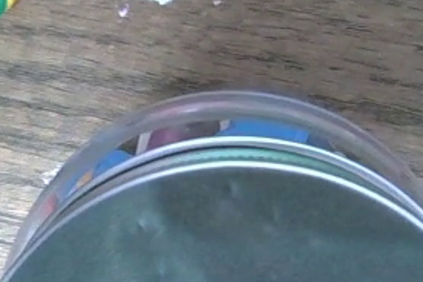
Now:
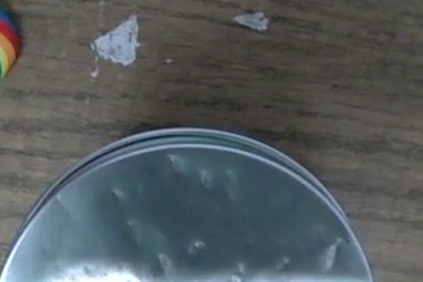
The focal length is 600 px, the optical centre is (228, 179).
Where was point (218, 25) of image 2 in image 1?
out of view
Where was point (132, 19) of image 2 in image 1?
out of view
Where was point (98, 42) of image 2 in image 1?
out of view
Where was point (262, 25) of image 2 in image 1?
out of view
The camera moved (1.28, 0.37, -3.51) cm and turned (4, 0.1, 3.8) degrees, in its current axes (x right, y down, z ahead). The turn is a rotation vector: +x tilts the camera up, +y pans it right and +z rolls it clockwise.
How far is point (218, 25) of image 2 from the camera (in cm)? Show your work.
In image 1: out of view, so can't triangulate
Depth by eye ≈ 18.6 cm
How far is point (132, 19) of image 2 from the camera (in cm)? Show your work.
In image 1: out of view, so can't triangulate
Depth by eye ≈ 18.6 cm
